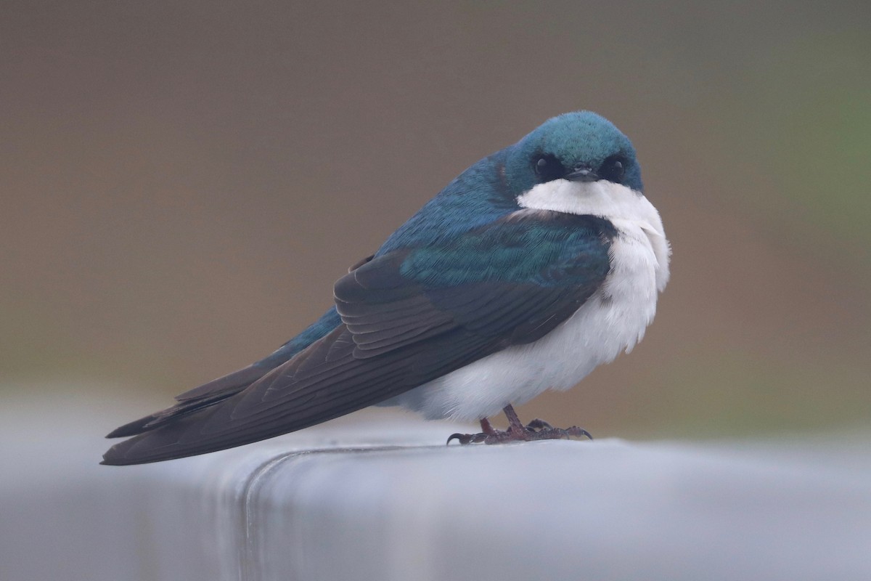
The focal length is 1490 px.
Compute the real length of the bird. 0.123 m.
For the bird, is its width over 0.02 m? Yes or no? Yes.
